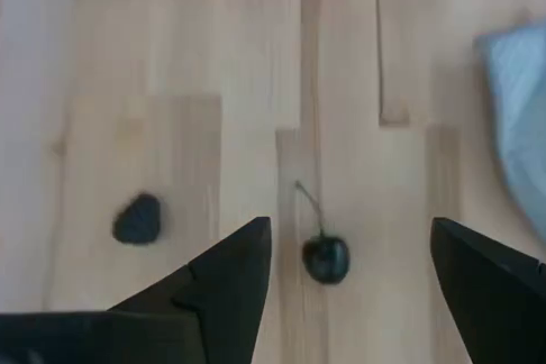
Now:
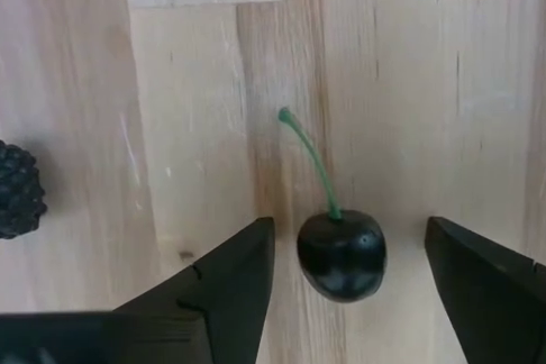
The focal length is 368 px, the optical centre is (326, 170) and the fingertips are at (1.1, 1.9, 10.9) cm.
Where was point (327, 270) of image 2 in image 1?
[318, 262]
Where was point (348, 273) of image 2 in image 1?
[329, 264]
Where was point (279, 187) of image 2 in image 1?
[292, 225]
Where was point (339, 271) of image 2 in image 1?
[325, 262]
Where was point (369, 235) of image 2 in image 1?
[342, 247]
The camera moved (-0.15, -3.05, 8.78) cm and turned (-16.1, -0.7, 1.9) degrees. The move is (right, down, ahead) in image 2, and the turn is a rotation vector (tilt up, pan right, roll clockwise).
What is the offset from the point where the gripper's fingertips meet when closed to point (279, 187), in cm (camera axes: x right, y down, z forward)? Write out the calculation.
Match in image 1: (292, 225)
Lens distortion: small
Corrected for the turn = (292, 225) rotated by (16.1, 0.7, -1.9) degrees = (297, 122)
Shift in y = 122 - 187 = -65 px
Pixels from centre = 122 - 170 = -48 px
Depth = (focal length · move down - pixels from centre · move ahead) / shift = (368 · (-3.05) - (-48) · 8.78) / (-65) = (-1122.4 - (-421.44)) / (-65) = -700.96 / (-65) = 10.8 cm
Right of the camera = (x - centre x) · depth / focal length = (279 - 326) · 10.8 / 368 = -1.4 cm
Down from the camera = (y - centre y) · depth / focal length = (187 - 170) · 10.8 / 368 = 0.5 cm
From the fingertips = (right, down, depth) - fingertips = (-1.4, 0.5, 10.8) - (1.1, 1.9, 10.9) = (-2.5, -1.4, -0.1) cm
Between the fingers? maybe
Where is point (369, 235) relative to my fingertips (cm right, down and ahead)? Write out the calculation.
Match in image 1: (342, 247)
Lens distortion: small
Corrected for the turn = (342, 247) rotated by (16.1, 0.7, -1.9) degrees = (347, 142)
Shift in y = 142 - 235 = -93 px
Pixels from centre = 142 - 170 = -28 px
Depth = (focal length · move down - pixels from centre · move ahead) / shift = (368 · (-3.05) - (-28) · 8.78) / (-93) = (-1122.4 - (-245.84)) / (-93) = -876.56 / (-93) = 9.4 cm
Right of the camera = (x - centre x) · depth / focal length = (369 - 326) · 9.4 / 368 = 1.1 cm
Down from the camera = (y - centre y) · depth / focal length = (235 - 170) · 9.4 / 368 = 1.7 cm
From the fingertips = (right, down, depth) - fingertips = (1.1, 1.7, 9.4) - (1.1, 1.9, 10.9) = (0.0, -0.2, -1.5) cm
Between the fingers? yes
